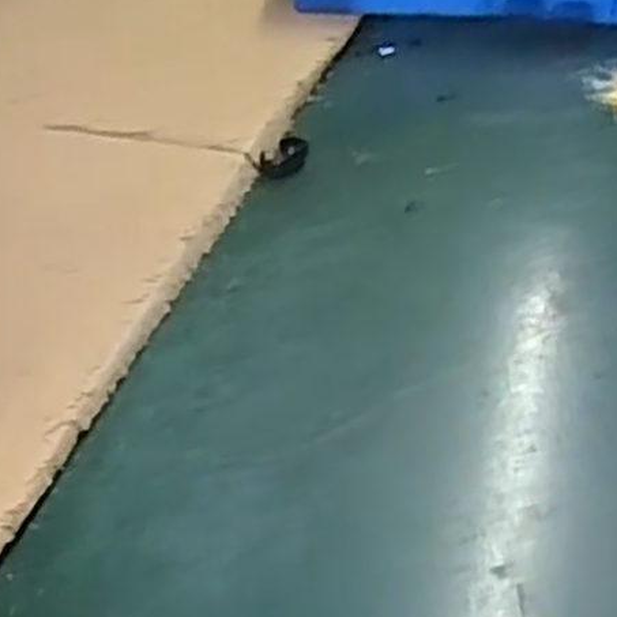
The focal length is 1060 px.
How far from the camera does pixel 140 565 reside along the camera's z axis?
0.536 m

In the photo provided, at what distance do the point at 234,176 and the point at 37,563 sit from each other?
36.7 cm

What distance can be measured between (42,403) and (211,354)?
0.371 ft

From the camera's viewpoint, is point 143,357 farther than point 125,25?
No

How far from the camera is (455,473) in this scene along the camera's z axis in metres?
0.581

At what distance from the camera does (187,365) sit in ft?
2.146

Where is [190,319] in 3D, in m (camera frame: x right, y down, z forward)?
(-0.077, 0.007, 0.689)

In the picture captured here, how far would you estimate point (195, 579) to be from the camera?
0.534 meters

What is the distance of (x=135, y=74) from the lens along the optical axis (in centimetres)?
92.7

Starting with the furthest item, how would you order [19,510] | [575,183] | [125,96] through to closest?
[125,96] → [575,183] → [19,510]

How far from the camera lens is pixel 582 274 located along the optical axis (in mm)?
716

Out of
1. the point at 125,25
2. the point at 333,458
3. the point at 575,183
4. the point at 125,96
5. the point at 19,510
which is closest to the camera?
the point at 19,510

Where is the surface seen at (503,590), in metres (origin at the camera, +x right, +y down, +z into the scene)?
(0.096, 0.139, 0.517)

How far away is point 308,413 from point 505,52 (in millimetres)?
505

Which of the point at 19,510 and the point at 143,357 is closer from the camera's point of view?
the point at 19,510

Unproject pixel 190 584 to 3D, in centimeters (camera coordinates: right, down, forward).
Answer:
(-6.0, 14.1, 53.1)

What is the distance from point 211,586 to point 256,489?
69 millimetres

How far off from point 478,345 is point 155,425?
208 mm

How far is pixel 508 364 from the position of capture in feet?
2.133

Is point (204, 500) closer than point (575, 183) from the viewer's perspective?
Yes

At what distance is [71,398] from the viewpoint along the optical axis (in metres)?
0.607

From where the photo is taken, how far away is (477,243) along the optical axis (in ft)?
2.510

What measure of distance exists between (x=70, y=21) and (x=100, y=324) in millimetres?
447
